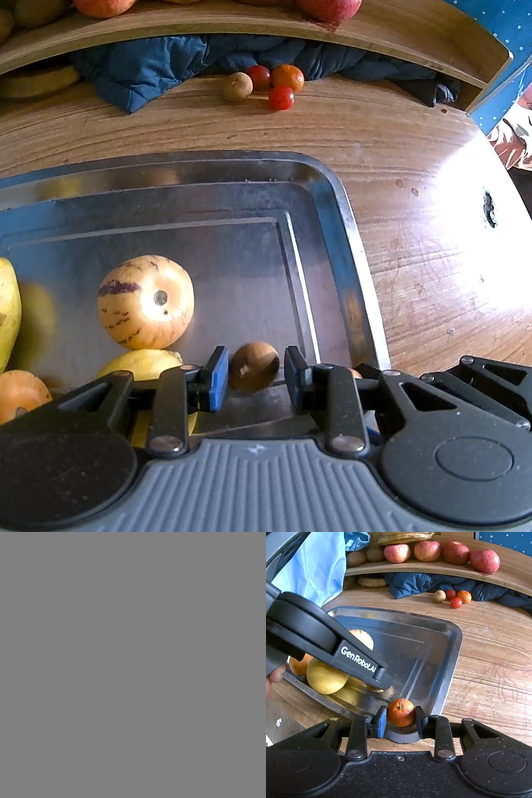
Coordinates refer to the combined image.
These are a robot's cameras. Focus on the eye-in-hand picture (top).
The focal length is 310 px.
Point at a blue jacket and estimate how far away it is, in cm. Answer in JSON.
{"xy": [155, 69], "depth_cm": 21.6}
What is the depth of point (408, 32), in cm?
27.1
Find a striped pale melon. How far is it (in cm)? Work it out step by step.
Position in the image: (146, 301)
Opposite edges: (144, 255), (148, 349)
Size in pixels = √((148 − 144)² + (349 − 255)²) = 94 px
Physical size ≈ 4.6 cm
Distance from the camera = focal length × physical size / size in pixels = 310 × 4.6 / 94 = 15.2 cm
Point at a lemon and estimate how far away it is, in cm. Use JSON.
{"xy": [142, 363], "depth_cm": 12.7}
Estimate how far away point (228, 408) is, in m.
0.167
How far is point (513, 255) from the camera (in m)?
0.267
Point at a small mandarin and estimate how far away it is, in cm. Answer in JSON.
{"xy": [286, 76], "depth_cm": 24.6}
